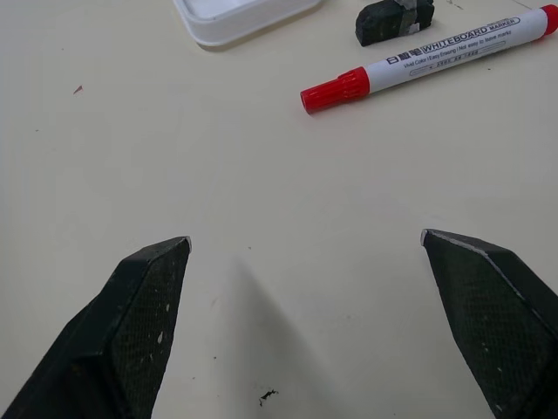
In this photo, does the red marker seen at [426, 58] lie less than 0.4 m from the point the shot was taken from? yes
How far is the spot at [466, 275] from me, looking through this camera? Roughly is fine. 8 cm
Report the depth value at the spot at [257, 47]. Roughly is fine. 19 cm
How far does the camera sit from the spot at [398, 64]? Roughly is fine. 15 cm
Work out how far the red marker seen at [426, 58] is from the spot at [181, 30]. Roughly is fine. 14 cm
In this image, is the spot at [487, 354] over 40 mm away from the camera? yes
